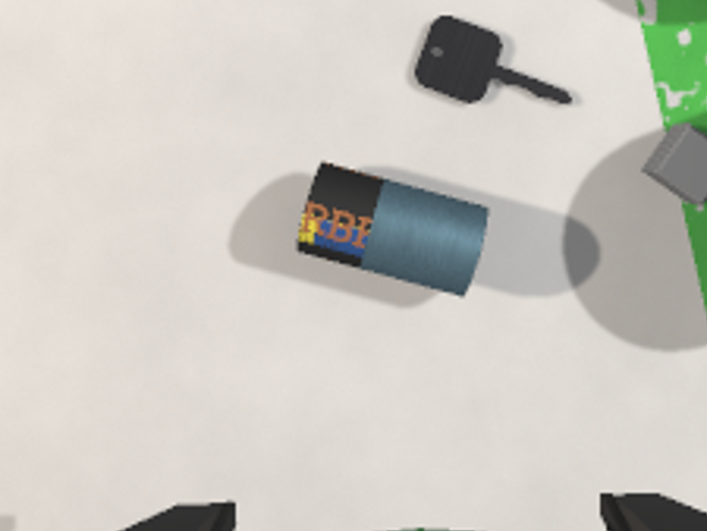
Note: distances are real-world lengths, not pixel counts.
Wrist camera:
What distance is there between point [70, 80] and point [579, 271]?
=> 20.1 cm
Give me the range from the camera to the cube @ [689, 164].
=> 29.6 cm
Could you check if the key @ [472, 64] is closer to the camera than 80 cm? Write 1 for yes and 0 for no.
=> 1
